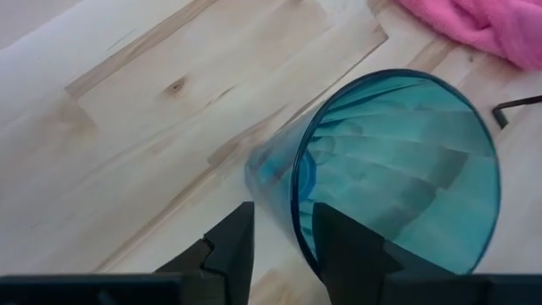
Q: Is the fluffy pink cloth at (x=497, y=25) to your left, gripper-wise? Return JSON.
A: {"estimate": false}
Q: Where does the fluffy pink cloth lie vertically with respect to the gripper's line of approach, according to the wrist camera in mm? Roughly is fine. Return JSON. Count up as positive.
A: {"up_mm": 88}
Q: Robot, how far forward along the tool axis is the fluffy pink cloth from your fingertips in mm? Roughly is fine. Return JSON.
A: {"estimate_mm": 229}
